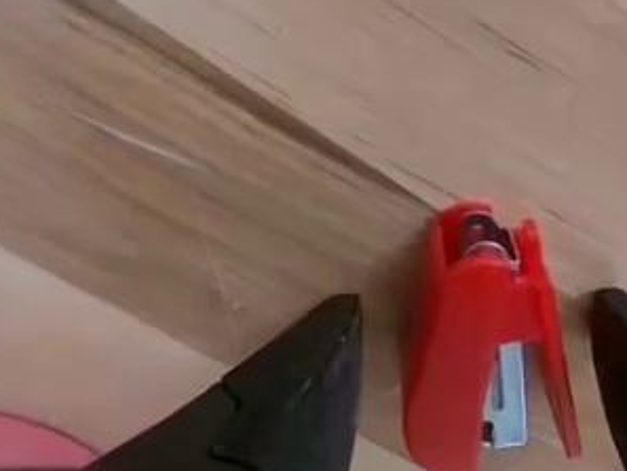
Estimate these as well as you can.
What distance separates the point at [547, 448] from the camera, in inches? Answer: That's 4.7 inches.
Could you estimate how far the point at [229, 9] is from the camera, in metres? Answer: The depth is 0.092 metres.
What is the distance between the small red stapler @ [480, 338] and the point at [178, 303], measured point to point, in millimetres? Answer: 51 millimetres or so.
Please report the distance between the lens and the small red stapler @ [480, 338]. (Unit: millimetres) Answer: About 93 millimetres.
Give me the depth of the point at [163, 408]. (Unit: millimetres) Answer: I'd estimate 128 millimetres.
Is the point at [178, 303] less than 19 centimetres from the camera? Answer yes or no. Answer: Yes.
